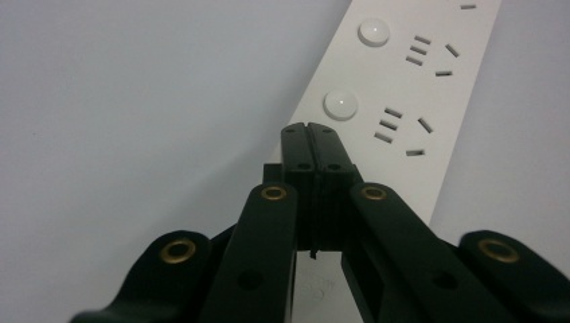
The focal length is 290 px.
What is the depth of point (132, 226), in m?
0.142
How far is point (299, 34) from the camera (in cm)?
17.9
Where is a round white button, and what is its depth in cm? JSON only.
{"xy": [340, 104], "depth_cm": 12.7}
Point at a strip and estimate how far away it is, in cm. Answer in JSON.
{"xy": [403, 86], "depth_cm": 13.1}
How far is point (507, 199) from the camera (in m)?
0.145
